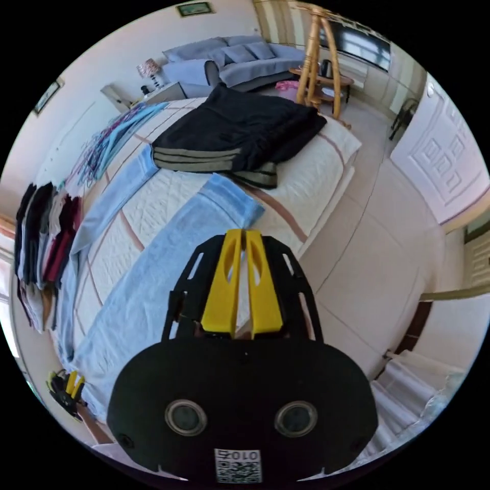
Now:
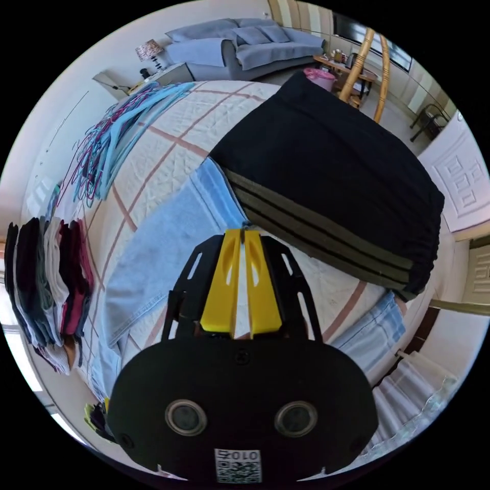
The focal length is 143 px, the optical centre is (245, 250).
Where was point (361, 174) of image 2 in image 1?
[221, 124]
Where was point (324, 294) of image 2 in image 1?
[184, 191]
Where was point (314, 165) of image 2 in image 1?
[194, 131]
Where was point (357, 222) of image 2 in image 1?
[205, 145]
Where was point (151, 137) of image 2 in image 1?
[133, 139]
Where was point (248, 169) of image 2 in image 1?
[164, 143]
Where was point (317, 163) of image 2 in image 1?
[196, 129]
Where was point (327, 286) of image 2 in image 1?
[187, 186]
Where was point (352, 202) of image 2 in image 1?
[206, 138]
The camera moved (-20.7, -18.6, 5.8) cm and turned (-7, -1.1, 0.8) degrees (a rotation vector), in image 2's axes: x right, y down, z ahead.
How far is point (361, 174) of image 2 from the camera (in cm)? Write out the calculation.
Match in image 1: (221, 124)
Lens distortion: too large to triangulate
Depth ≈ 13.8 cm
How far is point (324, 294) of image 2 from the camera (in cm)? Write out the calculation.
Match in image 1: (184, 191)
Lens distortion: too large to triangulate
Depth ≈ 16.0 cm
